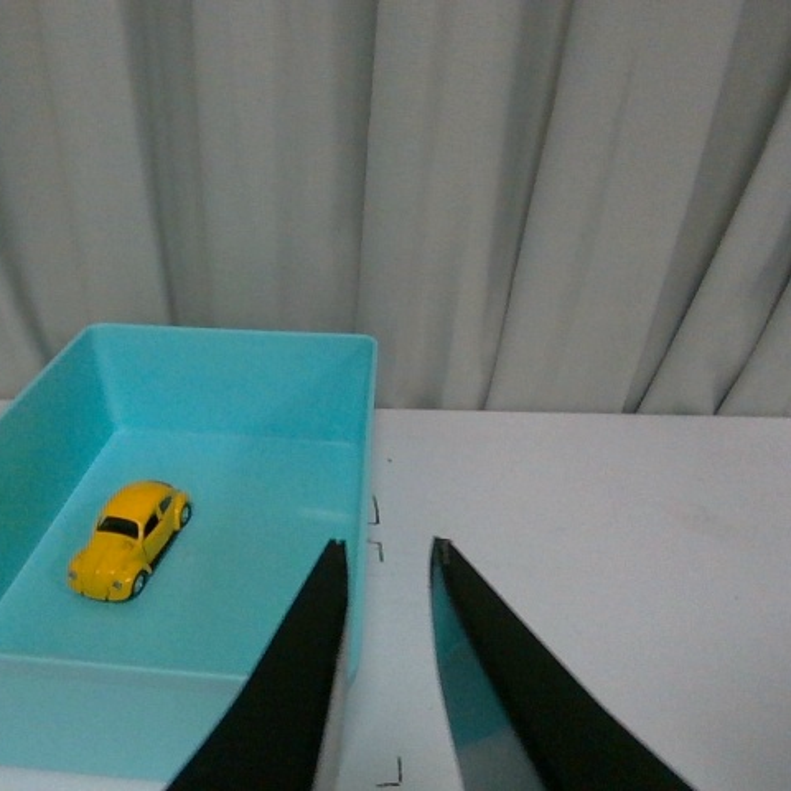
Input: Could a parallel gripper set to 2 centimetres close around the toy?
Output: no
Input: What is the length of the toy at its widest or tallest, whichever is longer in cm?
Output: 8.7 centimetres
Input: what depth is the toy at
(Unit: cm)
Output: 42.1 centimetres
